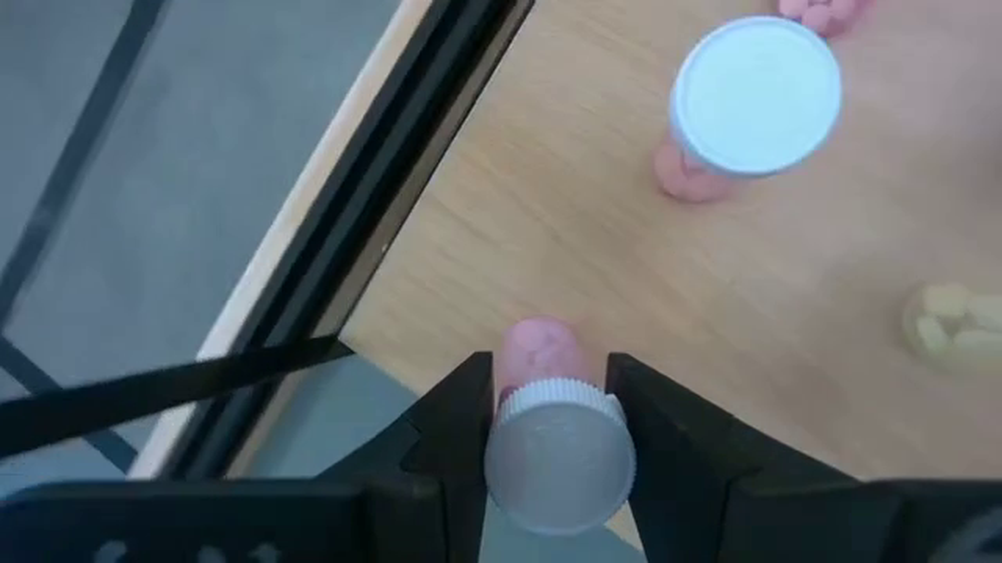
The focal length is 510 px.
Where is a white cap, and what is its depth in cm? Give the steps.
Pixel: (561, 455)
Endpoints: (486, 456), (634, 456)
Apparent size = 634 - 486 = 148 px
True size: about 2.4 cm
Depth = focal length * true size / apparent size = 510 * 2.4 / 148 = 8.3 cm
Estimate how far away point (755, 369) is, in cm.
15.8
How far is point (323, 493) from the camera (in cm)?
3.5
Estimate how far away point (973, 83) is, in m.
0.138
